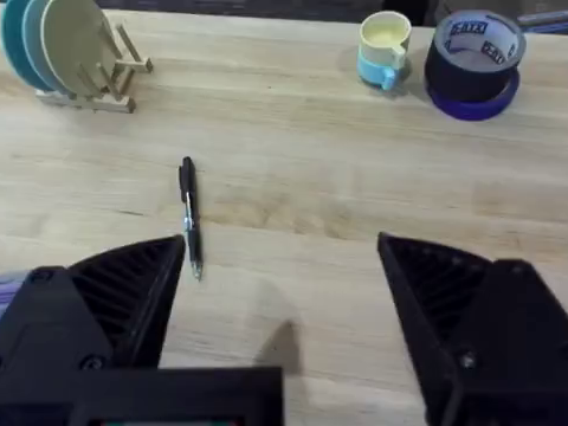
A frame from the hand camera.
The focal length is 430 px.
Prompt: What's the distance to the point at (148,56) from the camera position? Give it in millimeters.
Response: I'd estimate 574 mm.

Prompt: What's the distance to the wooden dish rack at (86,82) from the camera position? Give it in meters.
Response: It's about 0.510 m away.

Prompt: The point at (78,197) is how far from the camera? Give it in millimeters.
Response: That's 490 mm.

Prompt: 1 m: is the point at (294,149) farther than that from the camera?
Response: No.

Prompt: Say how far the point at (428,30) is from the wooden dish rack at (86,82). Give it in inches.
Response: That's roughly 17.3 in.

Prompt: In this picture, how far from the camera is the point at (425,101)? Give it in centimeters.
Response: The depth is 52.0 cm.

